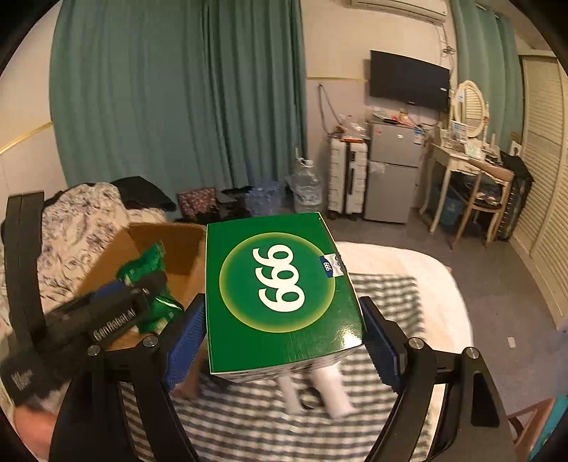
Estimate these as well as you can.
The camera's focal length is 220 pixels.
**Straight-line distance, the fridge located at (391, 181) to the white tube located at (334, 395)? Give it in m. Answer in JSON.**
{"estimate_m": 1.538}

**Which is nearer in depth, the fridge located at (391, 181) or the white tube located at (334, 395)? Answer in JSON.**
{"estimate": "white tube"}

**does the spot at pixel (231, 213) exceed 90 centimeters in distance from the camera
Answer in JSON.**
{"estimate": true}

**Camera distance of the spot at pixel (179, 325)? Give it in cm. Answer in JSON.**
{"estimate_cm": 8.1}

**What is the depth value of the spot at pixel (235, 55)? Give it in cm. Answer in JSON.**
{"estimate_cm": 147.7}

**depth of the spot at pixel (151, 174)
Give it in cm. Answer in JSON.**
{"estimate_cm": 129.5}

